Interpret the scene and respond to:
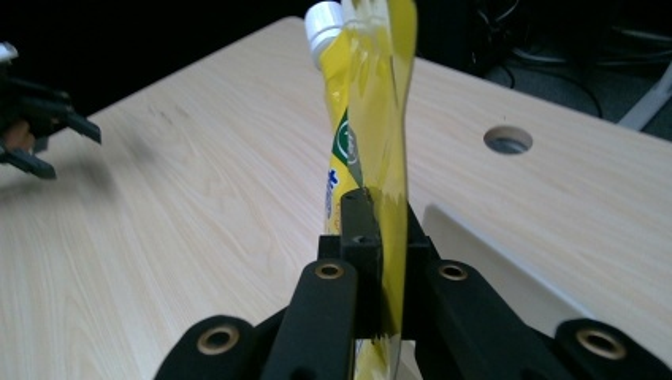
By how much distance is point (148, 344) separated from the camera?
29.3cm

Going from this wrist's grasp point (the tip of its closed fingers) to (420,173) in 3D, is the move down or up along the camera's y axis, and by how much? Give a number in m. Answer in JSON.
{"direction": "up", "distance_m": 0.024}

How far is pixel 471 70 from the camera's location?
4.849 ft

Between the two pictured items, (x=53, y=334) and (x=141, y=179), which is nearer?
(x=53, y=334)

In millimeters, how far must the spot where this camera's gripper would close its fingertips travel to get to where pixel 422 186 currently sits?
256

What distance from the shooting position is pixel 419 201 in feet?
1.121

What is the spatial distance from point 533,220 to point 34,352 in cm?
46.3

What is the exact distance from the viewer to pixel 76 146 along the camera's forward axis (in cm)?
53.3

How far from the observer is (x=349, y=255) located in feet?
0.259

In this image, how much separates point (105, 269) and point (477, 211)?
38.0cm

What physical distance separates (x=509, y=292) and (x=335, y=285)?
9.88 inches

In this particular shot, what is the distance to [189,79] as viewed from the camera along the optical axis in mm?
611

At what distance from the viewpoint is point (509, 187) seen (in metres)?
0.334

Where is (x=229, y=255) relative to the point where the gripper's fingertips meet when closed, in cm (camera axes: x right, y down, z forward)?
(-11.4, 5.9, 22.8)

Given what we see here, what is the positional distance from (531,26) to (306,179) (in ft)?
5.509

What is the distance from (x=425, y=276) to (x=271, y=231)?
0.955 feet

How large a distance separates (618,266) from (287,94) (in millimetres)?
437

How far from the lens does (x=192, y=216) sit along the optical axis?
1.266 feet

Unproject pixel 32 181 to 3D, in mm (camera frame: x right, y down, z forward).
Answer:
(-436, -12, 492)

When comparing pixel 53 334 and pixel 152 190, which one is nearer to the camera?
pixel 53 334

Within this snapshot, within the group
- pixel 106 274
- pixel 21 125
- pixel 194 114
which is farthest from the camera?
pixel 194 114

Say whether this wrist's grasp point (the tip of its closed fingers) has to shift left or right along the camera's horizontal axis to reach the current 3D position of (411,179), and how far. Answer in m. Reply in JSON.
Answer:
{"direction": "right", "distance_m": 0.071}

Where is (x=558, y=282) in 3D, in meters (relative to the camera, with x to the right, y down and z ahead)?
(0.174, 0.073, 0.267)

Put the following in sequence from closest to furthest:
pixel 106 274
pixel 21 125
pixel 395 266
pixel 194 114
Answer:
pixel 395 266, pixel 106 274, pixel 21 125, pixel 194 114

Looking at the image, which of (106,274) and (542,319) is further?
(106,274)

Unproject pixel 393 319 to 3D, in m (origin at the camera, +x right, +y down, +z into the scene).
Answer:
(0.012, 0.028, 0.073)

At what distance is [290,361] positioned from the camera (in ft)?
0.160
